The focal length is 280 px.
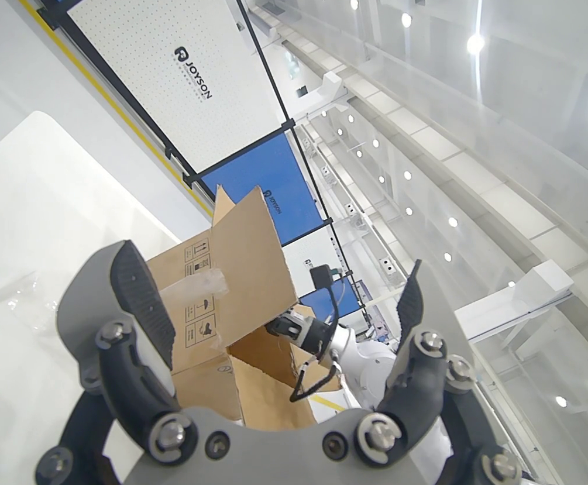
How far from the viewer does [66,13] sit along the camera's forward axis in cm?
164.6

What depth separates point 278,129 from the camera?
2610mm

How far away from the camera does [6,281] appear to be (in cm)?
27.3

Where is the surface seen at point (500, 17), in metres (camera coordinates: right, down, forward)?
(3.073, -3.345, 4.035)

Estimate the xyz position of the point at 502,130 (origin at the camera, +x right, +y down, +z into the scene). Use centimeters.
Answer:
(365.2, -195.8, 495.6)

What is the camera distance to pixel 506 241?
535.1cm

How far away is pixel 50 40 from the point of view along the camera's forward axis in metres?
1.557

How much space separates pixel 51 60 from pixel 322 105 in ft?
22.657

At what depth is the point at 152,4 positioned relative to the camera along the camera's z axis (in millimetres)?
1761

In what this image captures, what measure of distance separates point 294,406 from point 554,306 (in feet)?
19.619

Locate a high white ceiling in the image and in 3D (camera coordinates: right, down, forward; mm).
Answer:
(510, 144), at (3773, -1716, 4940)

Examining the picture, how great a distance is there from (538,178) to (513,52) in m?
2.069

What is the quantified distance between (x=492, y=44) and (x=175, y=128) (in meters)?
5.101

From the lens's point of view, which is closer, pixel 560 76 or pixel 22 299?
pixel 22 299

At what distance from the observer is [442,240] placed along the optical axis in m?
6.814

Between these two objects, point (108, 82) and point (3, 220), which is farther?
point (108, 82)

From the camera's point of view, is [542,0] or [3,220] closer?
[3,220]

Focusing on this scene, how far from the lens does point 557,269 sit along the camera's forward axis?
4372 mm
